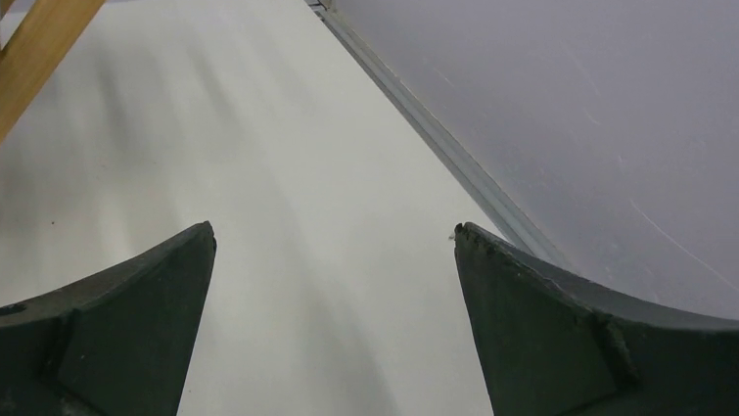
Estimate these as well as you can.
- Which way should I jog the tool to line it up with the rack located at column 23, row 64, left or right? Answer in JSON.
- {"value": "left"}
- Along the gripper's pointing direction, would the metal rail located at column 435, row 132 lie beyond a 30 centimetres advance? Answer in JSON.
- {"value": false}
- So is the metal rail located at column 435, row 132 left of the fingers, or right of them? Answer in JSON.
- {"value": "right"}
